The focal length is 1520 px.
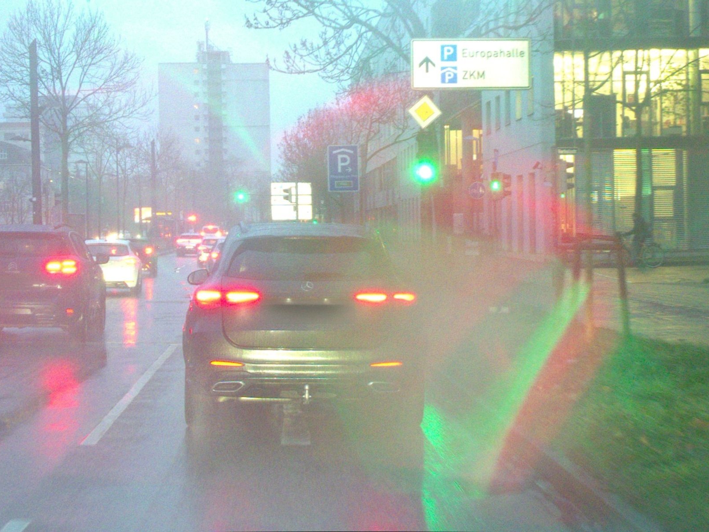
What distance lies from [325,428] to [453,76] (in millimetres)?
14911

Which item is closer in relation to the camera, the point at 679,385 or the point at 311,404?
the point at 311,404

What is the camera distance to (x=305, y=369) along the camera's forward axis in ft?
35.2

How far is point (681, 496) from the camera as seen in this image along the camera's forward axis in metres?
7.73

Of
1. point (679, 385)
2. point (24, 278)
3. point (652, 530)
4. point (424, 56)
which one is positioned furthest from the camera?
point (424, 56)

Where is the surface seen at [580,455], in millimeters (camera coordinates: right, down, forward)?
(1400, 1169, 9428)

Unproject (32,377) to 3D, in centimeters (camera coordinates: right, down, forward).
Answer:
(-423, 146, 1993)

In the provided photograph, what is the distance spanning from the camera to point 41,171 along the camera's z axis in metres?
19.9

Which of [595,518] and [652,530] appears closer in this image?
[652,530]

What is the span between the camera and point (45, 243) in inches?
786

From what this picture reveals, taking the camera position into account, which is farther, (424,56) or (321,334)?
(424,56)

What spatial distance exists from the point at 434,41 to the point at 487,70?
99cm

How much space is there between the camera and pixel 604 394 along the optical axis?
11.9m

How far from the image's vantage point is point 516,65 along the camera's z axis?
25.0 m

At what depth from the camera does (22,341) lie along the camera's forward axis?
65.4 feet

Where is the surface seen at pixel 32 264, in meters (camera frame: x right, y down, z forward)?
(-4.23, -0.03, 19.89)

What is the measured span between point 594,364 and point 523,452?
12.0ft

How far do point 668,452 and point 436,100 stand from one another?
16.5m

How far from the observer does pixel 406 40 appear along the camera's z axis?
2488 cm

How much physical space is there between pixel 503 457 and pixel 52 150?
430 inches

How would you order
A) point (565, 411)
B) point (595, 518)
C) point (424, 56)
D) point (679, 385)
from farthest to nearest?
1. point (424, 56)
2. point (679, 385)
3. point (565, 411)
4. point (595, 518)

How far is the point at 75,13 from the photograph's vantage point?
2561 inches

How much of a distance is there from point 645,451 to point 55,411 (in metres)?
12.4
